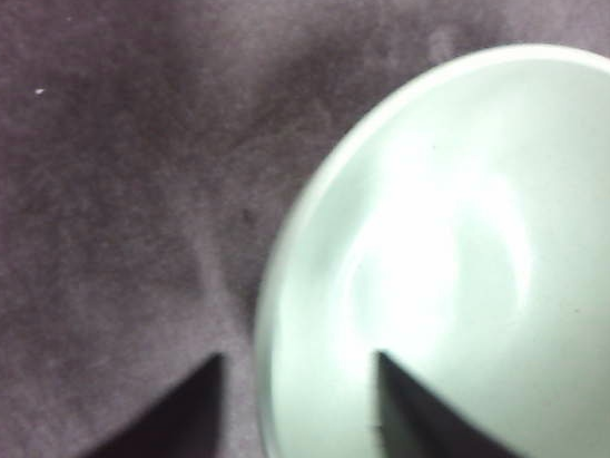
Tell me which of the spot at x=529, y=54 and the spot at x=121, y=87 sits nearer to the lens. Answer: the spot at x=529, y=54
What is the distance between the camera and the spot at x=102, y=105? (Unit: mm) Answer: 139 mm
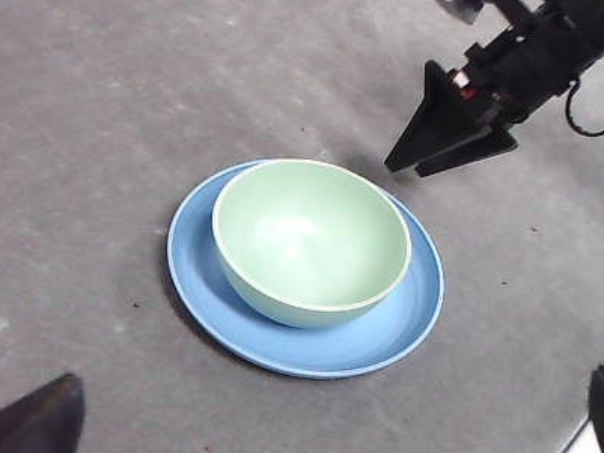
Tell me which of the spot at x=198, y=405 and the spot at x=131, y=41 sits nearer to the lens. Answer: the spot at x=198, y=405
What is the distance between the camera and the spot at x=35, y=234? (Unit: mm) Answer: 484 mm
